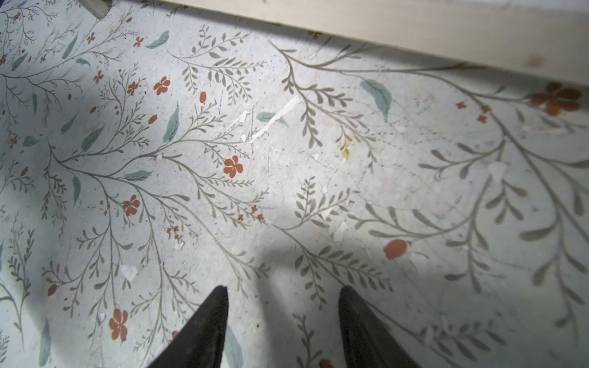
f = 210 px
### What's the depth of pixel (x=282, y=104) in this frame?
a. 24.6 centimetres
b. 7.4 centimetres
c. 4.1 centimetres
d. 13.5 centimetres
d.

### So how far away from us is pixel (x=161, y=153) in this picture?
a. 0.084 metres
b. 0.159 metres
b.

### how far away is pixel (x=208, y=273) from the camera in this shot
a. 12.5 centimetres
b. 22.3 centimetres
a.

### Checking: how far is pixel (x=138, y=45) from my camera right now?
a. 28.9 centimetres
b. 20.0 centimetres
b.

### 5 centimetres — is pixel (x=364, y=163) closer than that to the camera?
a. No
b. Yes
a.

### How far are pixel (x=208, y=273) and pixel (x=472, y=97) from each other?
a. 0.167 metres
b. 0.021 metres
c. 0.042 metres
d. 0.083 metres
a.

